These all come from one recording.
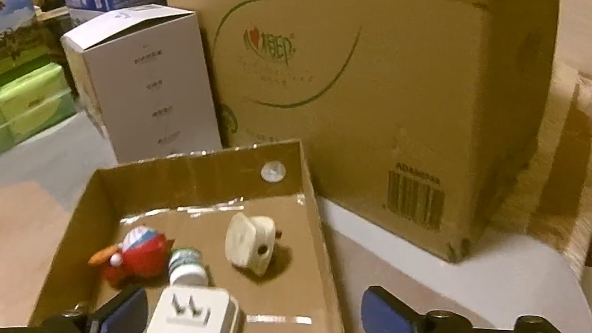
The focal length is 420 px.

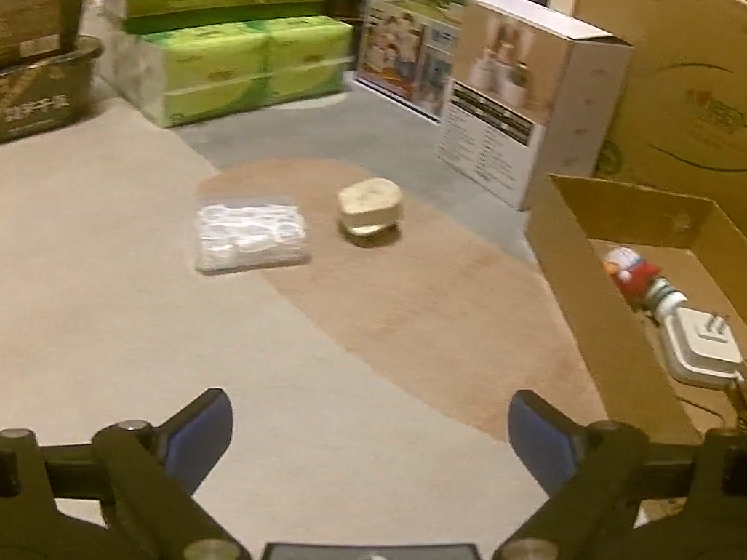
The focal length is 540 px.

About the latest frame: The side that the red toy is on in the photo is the right.
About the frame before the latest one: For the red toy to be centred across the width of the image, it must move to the right.
